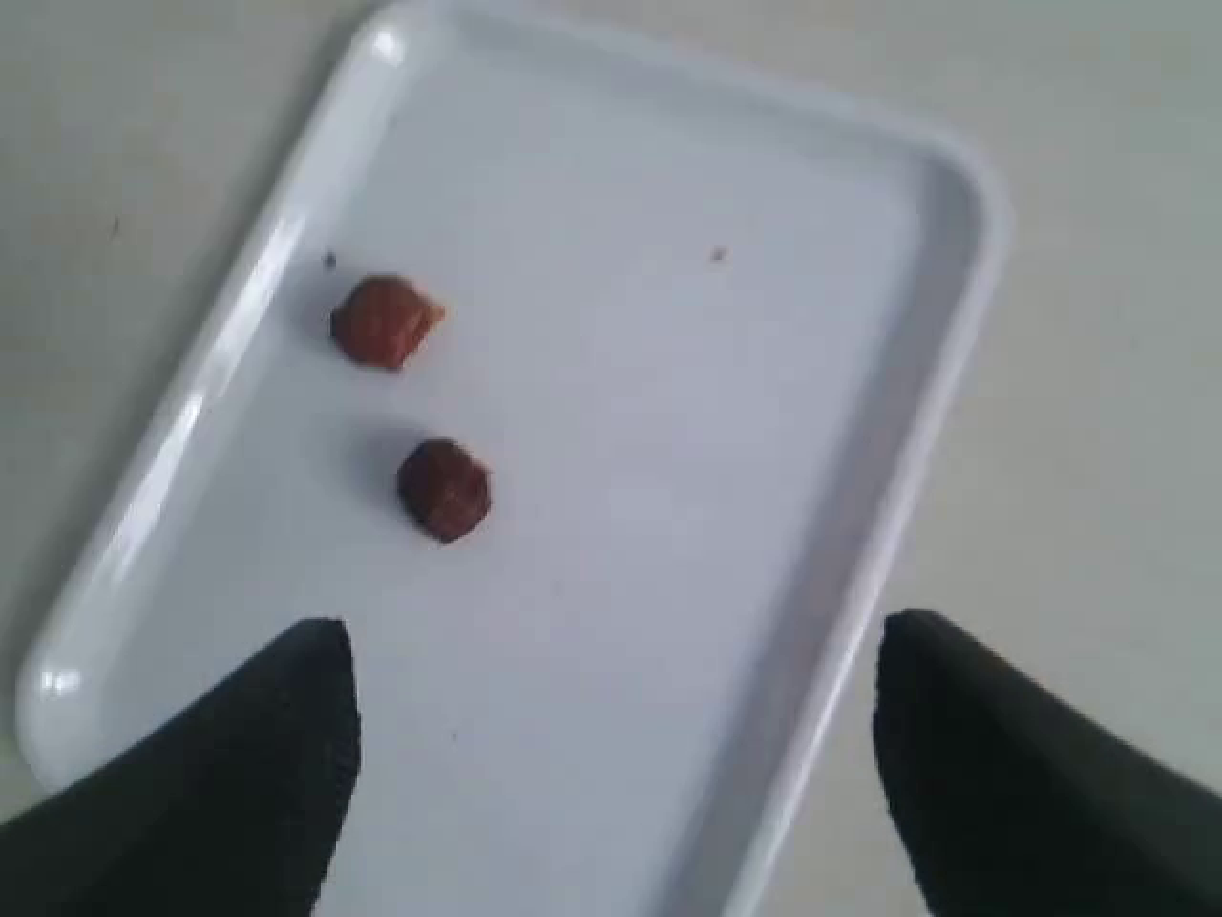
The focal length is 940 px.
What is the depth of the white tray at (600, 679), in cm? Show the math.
Physical size ~ 19.8 cm
Edges: (190, 357), (869, 613)
Size in pixels = sqrt((869 - 190)**2 + (613 - 357)**2) = 726 px
Distance from the camera = focal length * physical size / size in pixels = 940 * 19.8 / 726 = 25.6 cm
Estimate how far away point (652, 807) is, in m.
0.235
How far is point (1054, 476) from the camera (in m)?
0.237
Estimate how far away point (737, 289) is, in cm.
25.9
